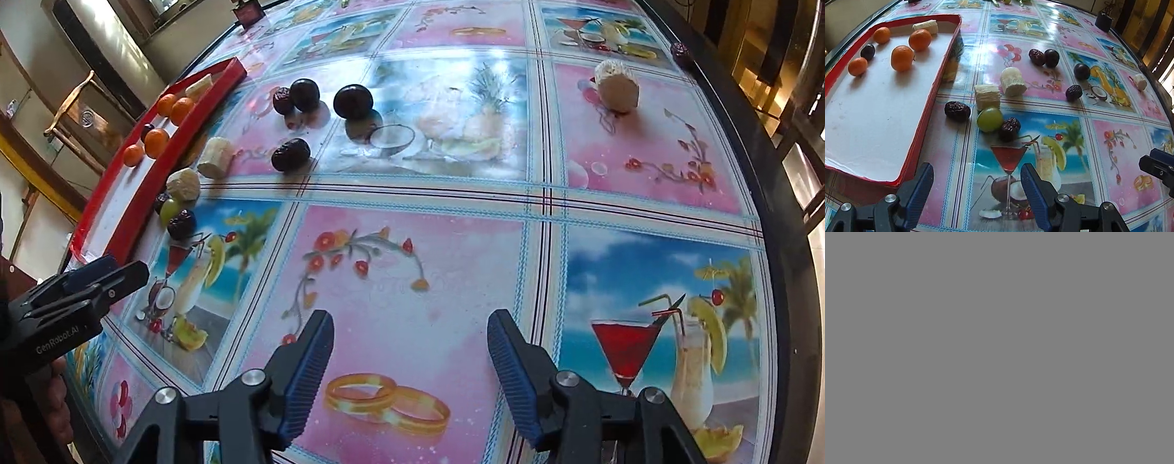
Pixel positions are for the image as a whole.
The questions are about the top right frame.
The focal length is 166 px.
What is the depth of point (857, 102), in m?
0.183
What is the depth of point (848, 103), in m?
0.182
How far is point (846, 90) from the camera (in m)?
0.196
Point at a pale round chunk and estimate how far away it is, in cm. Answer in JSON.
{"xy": [1013, 82], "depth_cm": 17.2}
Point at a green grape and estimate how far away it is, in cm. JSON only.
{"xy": [989, 119], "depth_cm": 15.3}
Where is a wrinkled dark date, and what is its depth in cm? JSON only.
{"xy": [957, 111], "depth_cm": 16.0}
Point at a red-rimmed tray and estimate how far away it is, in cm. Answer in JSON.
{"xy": [936, 80], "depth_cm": 16.2}
